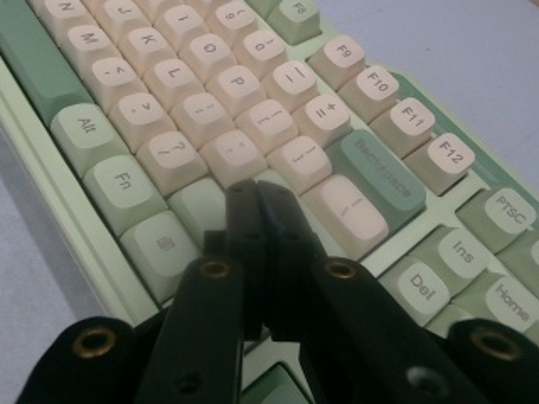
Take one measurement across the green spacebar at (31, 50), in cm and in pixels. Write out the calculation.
True span ≈ 1.7 cm
Edge pixels: (9, 65), (50, 39)
Span in the image = √((50 - 9)² + (65 - 39)²) = 49 px
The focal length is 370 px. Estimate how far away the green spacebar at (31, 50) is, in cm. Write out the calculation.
Depth = focal length · true span / span in the image = 370 · 1.7 / 49 = 12.8 cm
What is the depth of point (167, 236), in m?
0.103
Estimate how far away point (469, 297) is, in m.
0.112
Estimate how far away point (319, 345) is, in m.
0.068
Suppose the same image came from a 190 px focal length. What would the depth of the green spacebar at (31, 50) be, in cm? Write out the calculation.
Depth = focal length · true span / span in the image = 190 · 1.7 / 49 = 6.6 cm
